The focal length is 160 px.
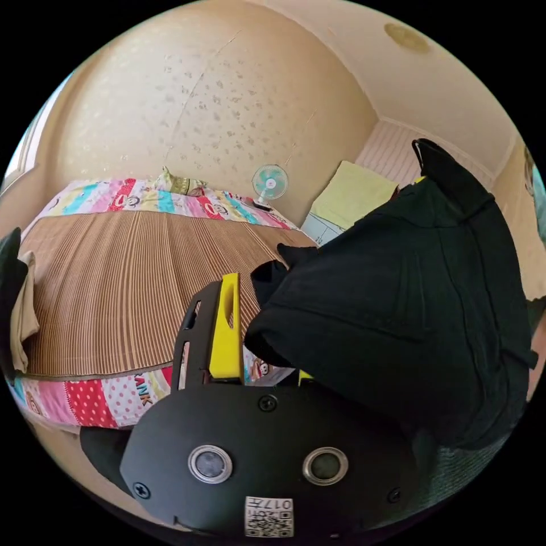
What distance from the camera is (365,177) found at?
1.78m

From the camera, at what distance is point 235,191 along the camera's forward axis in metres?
1.56

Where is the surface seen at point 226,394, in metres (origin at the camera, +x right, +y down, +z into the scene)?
(-0.018, 0.041, 0.047)

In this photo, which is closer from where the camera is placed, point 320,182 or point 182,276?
point 182,276

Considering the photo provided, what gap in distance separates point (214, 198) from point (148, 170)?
700mm

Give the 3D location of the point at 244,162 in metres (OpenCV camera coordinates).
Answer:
(-0.316, -1.192, 1.389)

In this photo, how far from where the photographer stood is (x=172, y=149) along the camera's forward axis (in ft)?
3.09

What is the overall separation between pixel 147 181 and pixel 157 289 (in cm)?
124.4

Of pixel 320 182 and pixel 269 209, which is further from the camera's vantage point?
pixel 320 182

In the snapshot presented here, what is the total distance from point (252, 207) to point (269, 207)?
0.617 feet

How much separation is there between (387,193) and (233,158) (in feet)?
6.29

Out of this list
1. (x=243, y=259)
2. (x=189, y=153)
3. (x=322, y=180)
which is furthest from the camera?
(x=322, y=180)

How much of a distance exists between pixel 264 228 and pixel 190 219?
0.54m

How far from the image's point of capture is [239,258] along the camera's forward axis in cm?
75.0

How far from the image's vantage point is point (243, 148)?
4.157 ft

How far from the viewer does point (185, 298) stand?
0.45 metres

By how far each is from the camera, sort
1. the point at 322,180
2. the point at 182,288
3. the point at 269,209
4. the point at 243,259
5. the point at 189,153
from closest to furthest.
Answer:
the point at 182,288 → the point at 243,259 → the point at 189,153 → the point at 269,209 → the point at 322,180

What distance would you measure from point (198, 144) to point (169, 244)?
1175 millimetres

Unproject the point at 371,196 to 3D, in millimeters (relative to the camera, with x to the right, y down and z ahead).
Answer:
(1280, -1102, 1767)

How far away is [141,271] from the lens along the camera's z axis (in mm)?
426

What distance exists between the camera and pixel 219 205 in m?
1.17

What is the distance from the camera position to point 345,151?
6.003ft

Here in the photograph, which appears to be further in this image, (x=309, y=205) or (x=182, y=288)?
(x=309, y=205)
